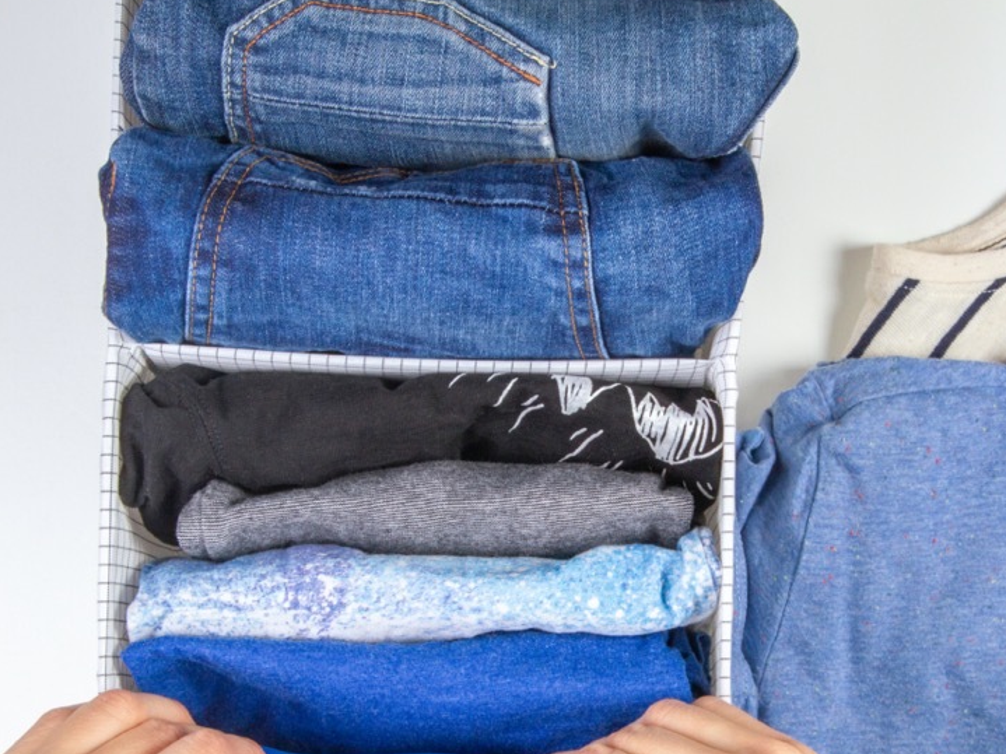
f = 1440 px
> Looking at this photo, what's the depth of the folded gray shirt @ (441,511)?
0.563 metres
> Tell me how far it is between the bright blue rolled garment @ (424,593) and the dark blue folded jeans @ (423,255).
0.131 metres
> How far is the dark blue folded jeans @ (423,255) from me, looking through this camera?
0.559 metres
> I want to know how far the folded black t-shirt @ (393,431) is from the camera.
0.568 metres
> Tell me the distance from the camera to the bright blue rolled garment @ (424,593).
0.547 metres
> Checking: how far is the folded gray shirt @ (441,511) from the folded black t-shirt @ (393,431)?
0.037 metres
